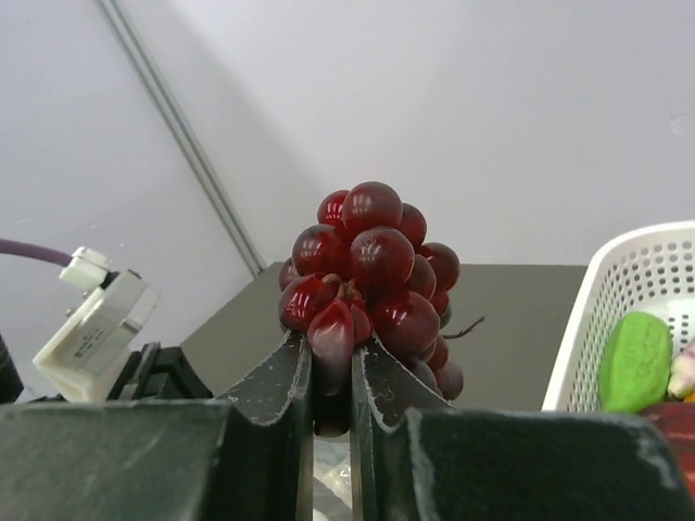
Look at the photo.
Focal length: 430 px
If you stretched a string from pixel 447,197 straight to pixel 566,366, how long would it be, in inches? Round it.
13 inches
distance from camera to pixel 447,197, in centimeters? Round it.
61 centimeters
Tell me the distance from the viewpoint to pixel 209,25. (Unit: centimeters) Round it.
67 centimeters
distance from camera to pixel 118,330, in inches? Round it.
8 inches
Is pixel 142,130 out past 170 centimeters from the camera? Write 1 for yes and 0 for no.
0
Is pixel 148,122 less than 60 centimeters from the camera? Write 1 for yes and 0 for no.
0
